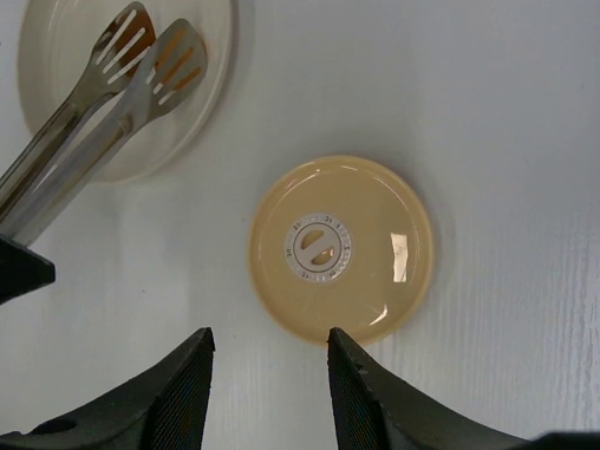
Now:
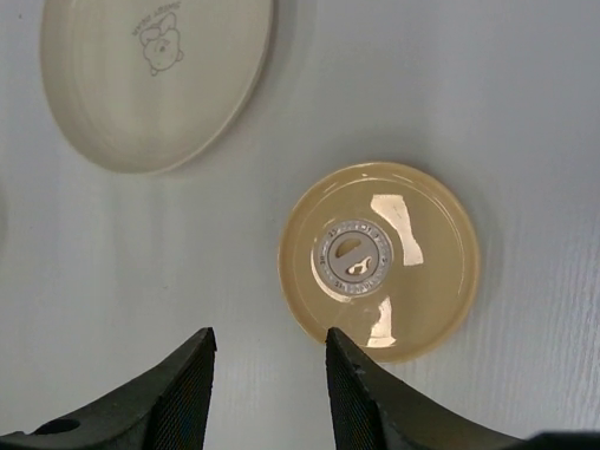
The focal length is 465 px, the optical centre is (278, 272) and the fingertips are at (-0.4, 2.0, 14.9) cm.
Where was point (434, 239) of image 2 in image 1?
[390, 227]
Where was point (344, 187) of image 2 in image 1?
[305, 181]
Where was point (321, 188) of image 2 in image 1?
[284, 183]
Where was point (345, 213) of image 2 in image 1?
[307, 206]
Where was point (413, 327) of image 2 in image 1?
[375, 312]
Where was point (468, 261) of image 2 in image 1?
[423, 248]
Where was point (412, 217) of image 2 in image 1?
[370, 208]
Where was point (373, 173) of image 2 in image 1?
[332, 166]
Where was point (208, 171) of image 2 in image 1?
[178, 177]
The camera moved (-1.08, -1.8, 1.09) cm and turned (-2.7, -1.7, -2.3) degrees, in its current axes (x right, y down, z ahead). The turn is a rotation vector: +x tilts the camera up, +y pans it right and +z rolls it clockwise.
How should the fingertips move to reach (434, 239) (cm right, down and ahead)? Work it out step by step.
In image 1: (390, 227)
Lens distortion: small
With the camera's turn undone = (390, 227) rotated by (2.7, 1.7, 2.3) degrees = (408, 209)
Shift in y = 209 - 239 = -30 px
Pixels from centre = 209 - 272 = -63 px
Depth = (focal length * move down - pixels from centre * move ahead) / shift = (465 * (-1.8) - (-63) * 1.09) / (-30) = (-837 - (-68.67)) / (-30) = -768.33 / (-30) = 25.6 cm
Right of the camera = (x - centre x) * depth / focal length = (434 - 278) * 25.6 / 465 = 8.6 cm
Down from the camera = (y - centre y) * depth / focal length = (239 - 272) * 25.6 / 465 = -1.8 cm
Offset = (right, down, depth) - fingertips = (8.6, -1.8, 25.6) - (-0.4, 2.0, 14.9) = (9.0, -3.8, 10.7) cm
Would closing now pinch that exact spot? no
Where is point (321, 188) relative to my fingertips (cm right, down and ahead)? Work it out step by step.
In image 1: (284, 183)
Lens distortion: small
With the camera's turn undone = (284, 183) rotated by (2.7, 1.7, 2.3) degrees = (302, 161)
Shift in y = 161 - 188 = -27 px
Pixels from centre = 161 - 272 = -111 px
Depth = (focal length * move down - pixels from centre * move ahead) / shift = (465 * (-1.8) - (-111) * 1.09) / (-27) = (-837 - (-120.99)) / (-27) = -716.01 / (-27) = 26.5 cm
Right of the camera = (x - centre x) * depth / focal length = (321 - 278) * 26.5 / 465 = 2.5 cm
Down from the camera = (y - centre y) * depth / focal length = (188 - 272) * 26.5 / 465 = -4.8 cm
Offset = (right, down, depth) - fingertips = (2.5, -4.8, 26.5) - (-0.4, 2.0, 14.9) = (2.9, -6.8, 11.6) cm
Would closing now pinch that exact spot? no
